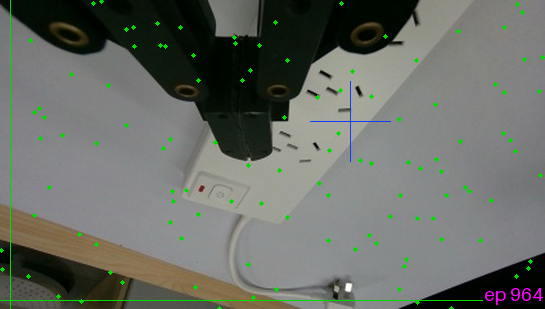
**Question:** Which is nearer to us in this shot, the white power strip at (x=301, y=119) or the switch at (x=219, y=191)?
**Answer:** white power strip

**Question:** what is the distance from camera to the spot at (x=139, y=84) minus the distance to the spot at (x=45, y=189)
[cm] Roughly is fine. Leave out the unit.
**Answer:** -5

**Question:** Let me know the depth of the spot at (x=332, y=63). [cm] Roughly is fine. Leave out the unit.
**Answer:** 15

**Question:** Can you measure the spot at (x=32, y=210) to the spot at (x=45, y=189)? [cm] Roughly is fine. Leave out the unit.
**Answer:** 3

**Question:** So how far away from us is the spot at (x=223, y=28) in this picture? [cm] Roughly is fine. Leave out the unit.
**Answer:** 15

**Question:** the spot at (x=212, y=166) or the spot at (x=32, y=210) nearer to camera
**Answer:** spot at (x=212, y=166)

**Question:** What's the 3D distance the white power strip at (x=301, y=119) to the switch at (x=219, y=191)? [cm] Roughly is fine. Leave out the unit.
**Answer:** 8

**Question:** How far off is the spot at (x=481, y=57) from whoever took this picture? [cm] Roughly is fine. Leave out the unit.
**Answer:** 18

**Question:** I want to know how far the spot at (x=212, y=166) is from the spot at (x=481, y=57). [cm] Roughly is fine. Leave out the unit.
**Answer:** 19

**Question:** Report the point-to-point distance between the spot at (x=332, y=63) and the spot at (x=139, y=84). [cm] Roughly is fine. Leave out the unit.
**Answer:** 12

